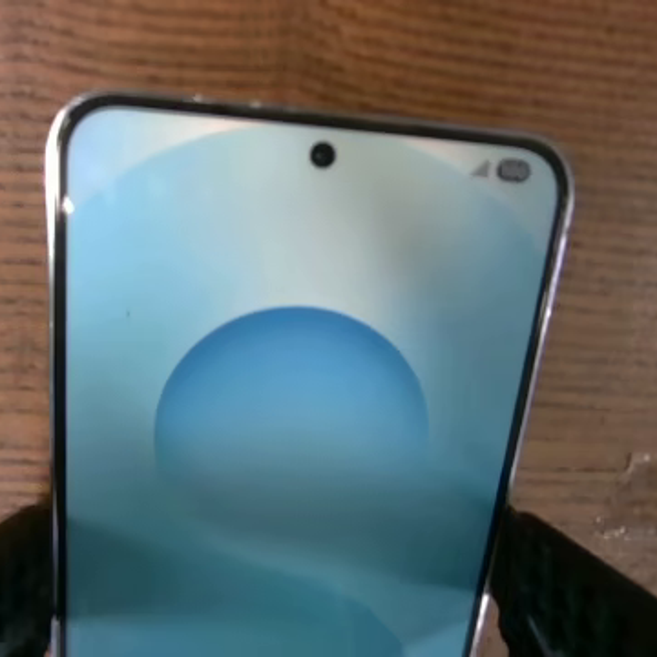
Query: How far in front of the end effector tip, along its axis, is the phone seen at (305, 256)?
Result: 8 millimeters.
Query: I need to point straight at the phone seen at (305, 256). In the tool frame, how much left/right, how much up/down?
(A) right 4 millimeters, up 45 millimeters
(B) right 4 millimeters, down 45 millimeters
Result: A
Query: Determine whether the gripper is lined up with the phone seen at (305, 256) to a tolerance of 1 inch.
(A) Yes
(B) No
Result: B
